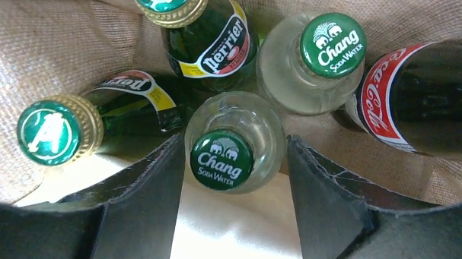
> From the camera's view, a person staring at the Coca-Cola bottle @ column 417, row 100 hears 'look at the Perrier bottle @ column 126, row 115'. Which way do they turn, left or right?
Left.
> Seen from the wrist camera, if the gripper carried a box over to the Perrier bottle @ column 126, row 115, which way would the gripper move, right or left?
Left.
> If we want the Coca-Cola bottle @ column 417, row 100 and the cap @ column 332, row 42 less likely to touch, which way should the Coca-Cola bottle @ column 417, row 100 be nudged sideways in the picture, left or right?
Right.
